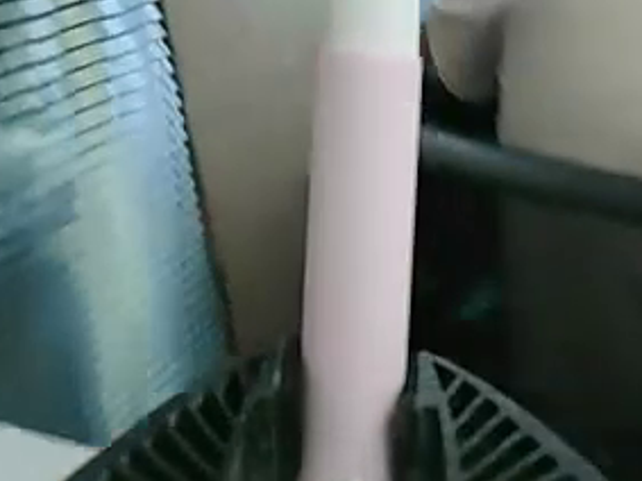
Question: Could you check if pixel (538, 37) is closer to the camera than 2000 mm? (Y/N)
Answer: Y

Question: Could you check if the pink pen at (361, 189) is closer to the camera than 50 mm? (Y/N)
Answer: N

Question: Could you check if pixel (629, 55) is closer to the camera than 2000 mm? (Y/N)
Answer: Y

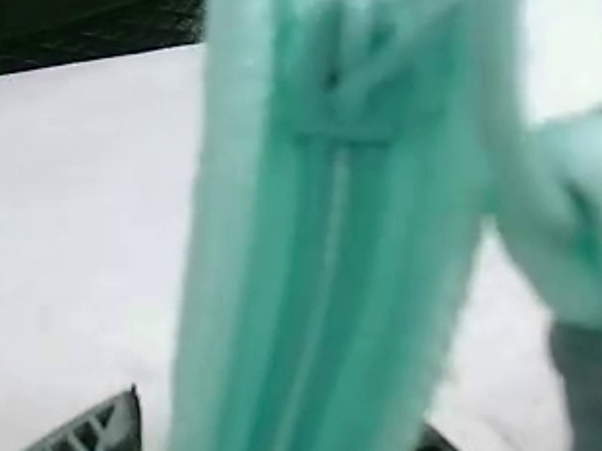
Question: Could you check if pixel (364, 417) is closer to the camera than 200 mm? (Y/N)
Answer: Y

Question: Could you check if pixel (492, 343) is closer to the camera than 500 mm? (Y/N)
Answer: Y

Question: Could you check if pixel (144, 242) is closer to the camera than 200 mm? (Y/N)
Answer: N

